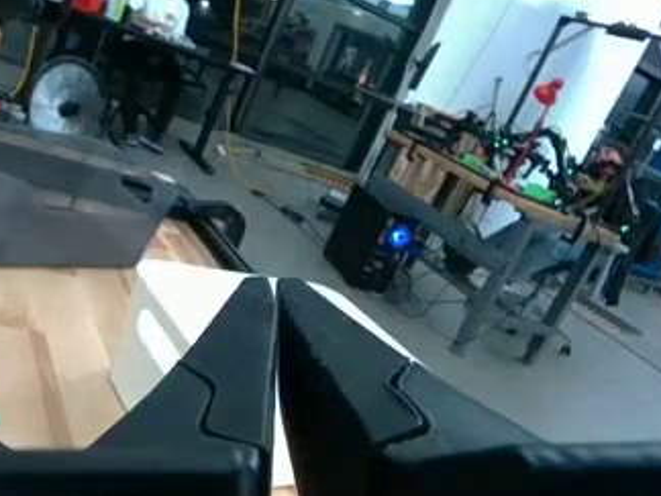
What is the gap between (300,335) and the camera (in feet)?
0.28

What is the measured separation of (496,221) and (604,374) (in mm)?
1115

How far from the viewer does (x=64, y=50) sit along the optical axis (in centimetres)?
377.0

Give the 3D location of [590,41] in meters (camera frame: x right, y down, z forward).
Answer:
(1.719, -1.389, 4.672)

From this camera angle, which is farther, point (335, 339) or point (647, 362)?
point (647, 362)

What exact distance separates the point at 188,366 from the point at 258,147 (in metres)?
4.80

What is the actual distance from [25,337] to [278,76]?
14.530 ft

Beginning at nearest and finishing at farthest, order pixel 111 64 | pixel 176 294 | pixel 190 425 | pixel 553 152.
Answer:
pixel 190 425 < pixel 176 294 < pixel 553 152 < pixel 111 64

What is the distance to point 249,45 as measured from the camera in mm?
4530

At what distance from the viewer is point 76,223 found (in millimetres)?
537

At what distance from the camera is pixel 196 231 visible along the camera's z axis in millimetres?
795

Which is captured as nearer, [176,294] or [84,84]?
[176,294]

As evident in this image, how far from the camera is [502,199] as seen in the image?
3109 millimetres

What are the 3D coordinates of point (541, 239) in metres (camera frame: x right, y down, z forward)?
(1.038, -0.049, 3.544)

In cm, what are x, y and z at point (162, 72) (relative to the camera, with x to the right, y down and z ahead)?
(-112.7, -117.5, 428.1)

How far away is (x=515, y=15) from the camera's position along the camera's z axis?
485.9cm

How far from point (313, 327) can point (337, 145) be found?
4.96 meters

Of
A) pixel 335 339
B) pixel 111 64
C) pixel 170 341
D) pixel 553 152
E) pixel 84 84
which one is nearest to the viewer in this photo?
pixel 335 339

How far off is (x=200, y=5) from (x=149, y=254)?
4029 mm

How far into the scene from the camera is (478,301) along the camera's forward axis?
3.47m

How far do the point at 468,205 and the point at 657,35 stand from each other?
2.30 metres

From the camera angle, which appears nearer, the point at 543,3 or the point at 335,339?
the point at 335,339

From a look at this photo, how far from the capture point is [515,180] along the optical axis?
3460 millimetres
